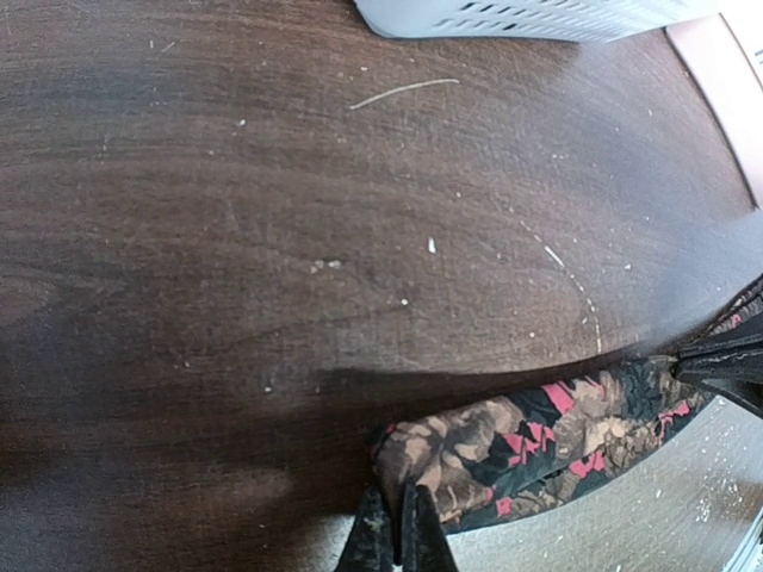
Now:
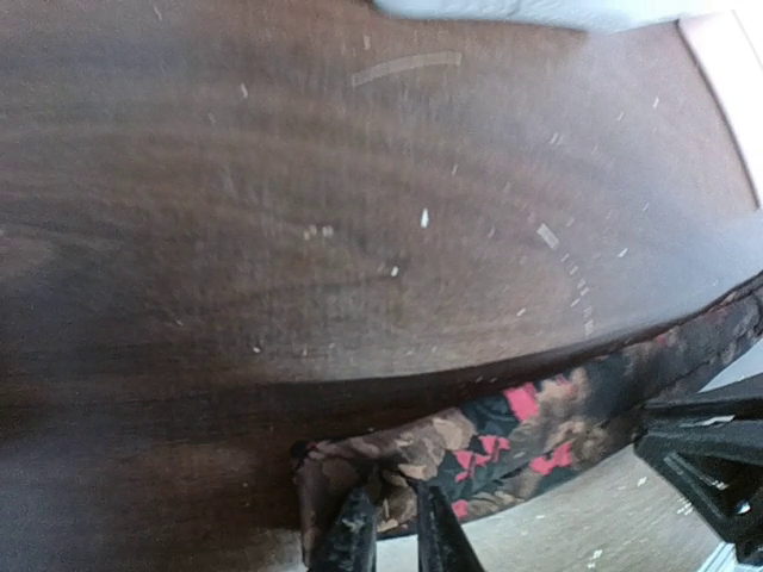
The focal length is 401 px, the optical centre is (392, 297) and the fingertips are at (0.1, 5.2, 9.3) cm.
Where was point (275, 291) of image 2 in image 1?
[284, 328]
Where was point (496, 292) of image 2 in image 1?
[507, 316]
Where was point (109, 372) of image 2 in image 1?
[117, 416]
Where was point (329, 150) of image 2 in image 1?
[331, 181]
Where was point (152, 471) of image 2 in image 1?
[165, 516]
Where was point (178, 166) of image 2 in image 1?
[178, 202]
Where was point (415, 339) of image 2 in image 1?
[428, 369]
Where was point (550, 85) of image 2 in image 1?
[547, 102]
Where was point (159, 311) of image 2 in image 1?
[165, 353]
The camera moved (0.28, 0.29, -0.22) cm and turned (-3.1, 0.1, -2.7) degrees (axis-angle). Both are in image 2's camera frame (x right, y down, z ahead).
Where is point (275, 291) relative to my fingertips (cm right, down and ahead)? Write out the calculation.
Match in image 1: (284, 328)
Lens distortion: too large to triangulate
Depth by eye ≈ 10.7 cm
Right of the camera = (x - centre x) × depth / focal length = (275 - 392) × 10.7 / 401 = -3.1 cm
Down from the camera = (y - centre y) × depth / focal length = (291 - 297) × 10.7 / 401 = -0.2 cm
From the fingertips = (right, down, depth) - fingertips = (-3.1, -0.2, 10.7) - (0.1, 5.2, 9.3) = (-3.2, -5.4, 1.4) cm
Would the fingertips close on that exact spot? no
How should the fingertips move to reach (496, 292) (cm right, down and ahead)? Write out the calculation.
Match in image 1: (507, 316)
Lens distortion: small
Corrected for the turn = (507, 316) rotated by (3.1, -0.1, 2.7) degrees = (506, 300)
Disparity in x = 506 - 496 = 10 px
Pixels from centre = 506 - 392 = 114 px
Depth = (focal length × move right - pixels from centre × move ahead) / disparity = (401 × 0.28 - 114 × (-0.22)) / 10 = (112.28 - (-25.08)) / 10 = 137.36 / 10 = 13.7 cm
Right of the camera = (x - centre x) × depth / focal length = (496 - 392) × 13.7 / 401 = 3.6 cm
Down from the camera = (y - centre y) × depth / focal length = (292 - 297) × 13.7 / 401 = -0.2 cm
From the fingertips = (right, down, depth) - fingertips = (3.6, -0.2, 13.7) - (0.1, 5.2, 9.3) = (3.5, -5.4, 4.4) cm
Would the fingertips close on that exact spot? no
